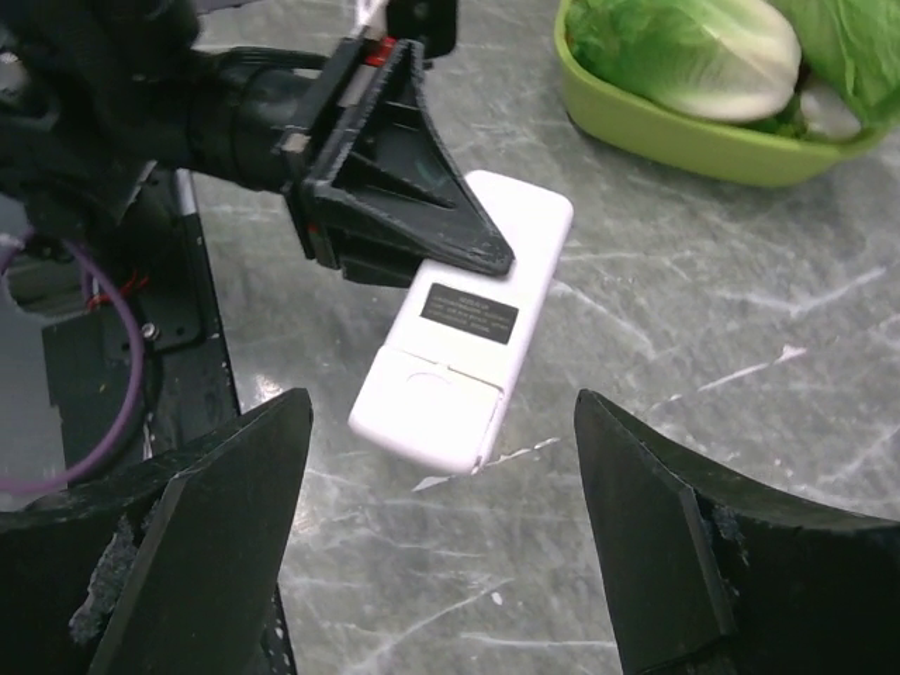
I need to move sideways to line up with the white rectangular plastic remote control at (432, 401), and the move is five millimetres left.
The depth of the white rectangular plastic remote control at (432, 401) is two hundred six millimetres.
